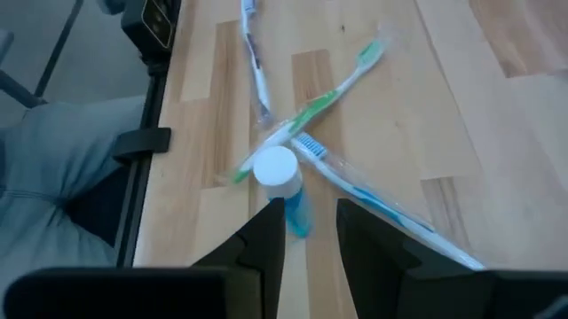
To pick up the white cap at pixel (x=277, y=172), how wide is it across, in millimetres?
about 21 millimetres

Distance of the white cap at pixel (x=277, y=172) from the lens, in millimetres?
about 140 millimetres

